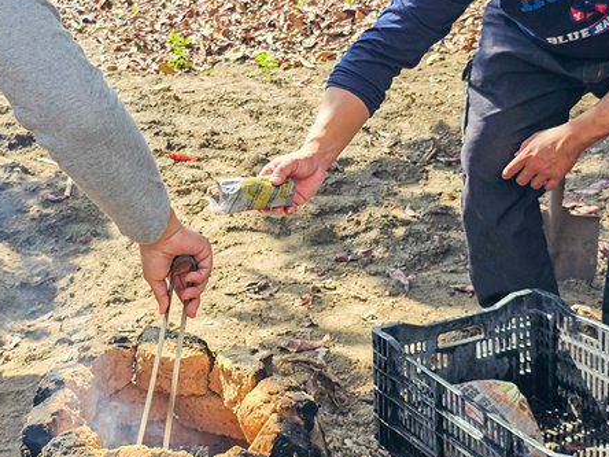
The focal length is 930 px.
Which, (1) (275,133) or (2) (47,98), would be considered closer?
(2) (47,98)

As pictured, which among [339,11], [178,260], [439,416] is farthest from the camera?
[339,11]

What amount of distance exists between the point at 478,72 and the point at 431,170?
189cm

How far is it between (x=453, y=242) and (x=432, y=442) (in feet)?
5.97

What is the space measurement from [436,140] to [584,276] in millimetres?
1717

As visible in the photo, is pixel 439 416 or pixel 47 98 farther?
pixel 439 416

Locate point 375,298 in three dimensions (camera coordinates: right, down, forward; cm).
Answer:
(29, 29, 392)

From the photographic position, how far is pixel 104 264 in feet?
14.2

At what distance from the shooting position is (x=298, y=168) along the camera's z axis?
2.95m

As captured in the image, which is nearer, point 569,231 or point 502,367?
point 502,367

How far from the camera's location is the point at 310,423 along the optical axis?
243 cm

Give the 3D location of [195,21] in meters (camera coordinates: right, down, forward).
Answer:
(-1.08, -2.05, 8.98)

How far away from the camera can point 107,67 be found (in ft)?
25.3

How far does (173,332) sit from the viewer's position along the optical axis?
309cm

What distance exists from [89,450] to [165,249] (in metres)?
0.56

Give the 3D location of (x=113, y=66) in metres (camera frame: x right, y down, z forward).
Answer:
(-1.64, -1.38, 7.77)

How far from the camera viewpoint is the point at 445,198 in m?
4.88

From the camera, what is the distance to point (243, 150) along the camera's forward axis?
18.3 ft

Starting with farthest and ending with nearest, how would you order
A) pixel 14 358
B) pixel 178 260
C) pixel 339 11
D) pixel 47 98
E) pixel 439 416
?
pixel 339 11, pixel 14 358, pixel 439 416, pixel 178 260, pixel 47 98

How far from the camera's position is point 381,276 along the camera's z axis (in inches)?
162

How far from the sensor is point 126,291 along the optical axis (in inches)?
159

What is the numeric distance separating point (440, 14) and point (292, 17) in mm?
5488

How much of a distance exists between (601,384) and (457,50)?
4597 millimetres
